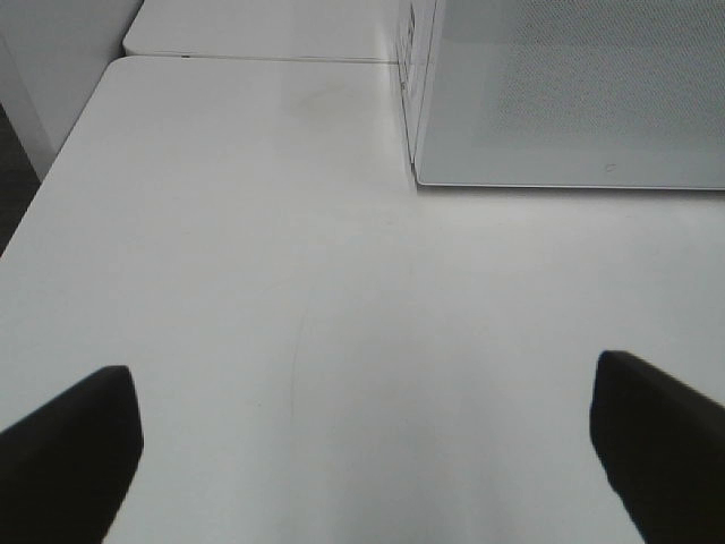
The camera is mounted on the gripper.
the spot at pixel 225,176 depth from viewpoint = 21.6 inches
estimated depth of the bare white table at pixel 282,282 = 18.1 inches
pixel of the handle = Not found
